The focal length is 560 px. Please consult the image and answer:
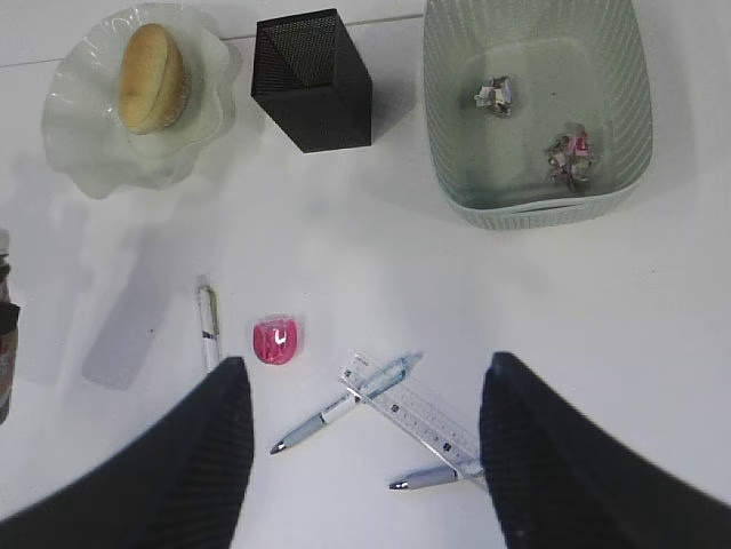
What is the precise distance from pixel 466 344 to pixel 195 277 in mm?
272

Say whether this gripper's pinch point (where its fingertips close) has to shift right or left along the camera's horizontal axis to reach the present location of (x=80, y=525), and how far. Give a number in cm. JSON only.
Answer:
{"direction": "left", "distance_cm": 3.1}

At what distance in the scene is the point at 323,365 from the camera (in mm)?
493

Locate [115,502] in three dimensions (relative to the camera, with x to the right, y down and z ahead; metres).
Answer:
(-0.031, 0.031, 0.069)

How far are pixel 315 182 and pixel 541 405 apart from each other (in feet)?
1.536

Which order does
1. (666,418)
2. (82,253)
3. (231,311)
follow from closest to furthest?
(666,418)
(231,311)
(82,253)

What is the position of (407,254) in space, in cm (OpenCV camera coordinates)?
(3.5, 0.2, 49.8)

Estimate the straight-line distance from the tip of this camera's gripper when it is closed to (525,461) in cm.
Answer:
4.1

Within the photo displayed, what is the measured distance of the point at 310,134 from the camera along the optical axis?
1.696 ft

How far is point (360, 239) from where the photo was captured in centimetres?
51.5

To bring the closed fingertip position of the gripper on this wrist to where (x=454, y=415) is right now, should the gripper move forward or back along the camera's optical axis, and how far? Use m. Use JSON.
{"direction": "forward", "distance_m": 0.330}

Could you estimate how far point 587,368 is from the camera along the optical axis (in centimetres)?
43.2

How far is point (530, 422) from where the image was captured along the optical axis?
0.089 meters

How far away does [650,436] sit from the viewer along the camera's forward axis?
409mm

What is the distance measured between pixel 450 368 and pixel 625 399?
5.15 inches

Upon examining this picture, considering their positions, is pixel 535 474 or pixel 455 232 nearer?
pixel 535 474

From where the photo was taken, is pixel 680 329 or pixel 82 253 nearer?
pixel 680 329

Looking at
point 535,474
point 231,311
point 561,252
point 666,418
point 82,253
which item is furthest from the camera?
point 82,253

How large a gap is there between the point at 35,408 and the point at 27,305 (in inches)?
4.36

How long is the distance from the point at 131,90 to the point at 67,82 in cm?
10.2

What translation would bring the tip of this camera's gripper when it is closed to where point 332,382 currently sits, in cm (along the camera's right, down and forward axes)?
(-2.9, 8.8, 36.6)

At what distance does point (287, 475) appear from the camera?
477 millimetres

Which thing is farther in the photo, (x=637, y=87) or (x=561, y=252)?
(x=561, y=252)

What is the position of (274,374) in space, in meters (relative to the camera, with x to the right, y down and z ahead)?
(-0.083, 0.110, 0.504)

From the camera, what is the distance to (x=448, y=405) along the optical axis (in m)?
0.455

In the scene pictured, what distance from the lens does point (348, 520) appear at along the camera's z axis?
1.489 feet

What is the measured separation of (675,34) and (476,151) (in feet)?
0.629
